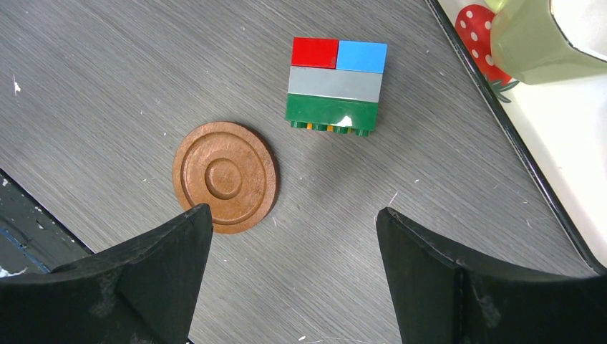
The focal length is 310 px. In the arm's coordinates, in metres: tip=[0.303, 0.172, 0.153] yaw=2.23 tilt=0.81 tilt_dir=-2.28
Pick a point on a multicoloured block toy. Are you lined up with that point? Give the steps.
Multicoloured block toy: pixel (336, 75)
Going straight down, the gripper lands at: (326, 182)
Gap right in the image ≈ 0.013 m
Gap up in the image ≈ 0.081 m
Image right, in the arm's axes = (cos(yaw), sin(yaw)) = (cos(2.23), sin(2.23)) = (-0.612, 0.790)
Image up, in the arm's axes = (-sin(yaw), cos(yaw)) = (-0.790, -0.612)
Move = gap right × image right + gap up × image up = 0.013 × (-0.612, 0.790) + 0.081 × (-0.790, -0.612) = (-0.072, -0.039) m
Goal = tip + move = (0.303, 0.172) + (-0.072, -0.039) = (0.231, 0.133) m
Length of the move = √((-0.072)² + (-0.039)²) = 0.082 m
Lined up (within 0.02 m)? 0.082 ≥ 0.02, so no
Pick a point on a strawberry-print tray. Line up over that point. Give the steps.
Strawberry-print tray: pixel (550, 115)
Going straight down, the gripper lands at: (326, 182)
Gap right in the image ≈ 0.175 m
Gap up in the image ≈ 0.058 m
Image right, in the arm's axes = (cos(yaw), sin(yaw)) = (cos(2.23), sin(2.23)) = (-0.612, 0.790)
Image up, in the arm's axes = (-sin(yaw), cos(yaw)) = (-0.790, -0.612)
Move = gap right × image right + gap up × image up = 0.175 × (-0.612, 0.790) + 0.058 × (-0.790, -0.612) = (-0.153, 0.103) m
Goal = tip + move = (0.303, 0.172) + (-0.153, 0.103) = (0.150, 0.275) m
Length of the move = √((-0.153)² + 0.103²) = 0.184 m
Lined up before moving (within 0.02 m)? 0.184 ≥ 0.02, so no
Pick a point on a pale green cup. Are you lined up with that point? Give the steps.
Pale green cup: pixel (549, 32)
Going straight down, the gripper lands at: (326, 182)
Gap right in the image ≈ 0.117 m
Gap up in the image ≈ 0.086 m
Image right, in the arm's axes = (cos(yaw), sin(yaw)) = (cos(2.23), sin(2.23)) = (-0.612, 0.790)
Image up, in the arm's axes = (-sin(yaw), cos(yaw)) = (-0.790, -0.612)
Move = gap right × image right + gap up × image up = 0.117 × (-0.612, 0.790) + 0.086 × (-0.790, -0.612) = (-0.140, 0.040) m
Goal = tip + move = (0.303, 0.172) + (-0.140, 0.040) = (0.163, 0.212) m
Length of the move = √((-0.140)² + 0.040²) = 0.146 m
Lined up (within 0.02 m)? 0.146 ≥ 0.02, so no
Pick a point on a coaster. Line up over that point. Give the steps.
Coaster: pixel (224, 164)
Going straight down, the gripper lands at: (326, 182)
Gap right in the image ≈ -0.099 m
Gap up in the image ≈ 0.016 m
Image right, in the arm's axes = (cos(yaw), sin(yaw)) = (cos(2.23), sin(2.23)) = (-0.612, 0.790)
Image up, in the arm's axes = (-sin(yaw), cos(yaw)) = (-0.790, -0.612)
Move = gap right × image right + gap up × image up = -0.099 × (-0.612, 0.790) + 0.016 × (-0.790, -0.612) = (0.048, -0.088) m
Goal = tip + move = (0.303, 0.172) + (0.048, -0.088) = (0.351, 0.084) m
Length of the move = √(0.048² + (-0.088)²) = 0.100 m
Lined up before moving (within 0.02 m)? 0.100 ≥ 0.02, so no
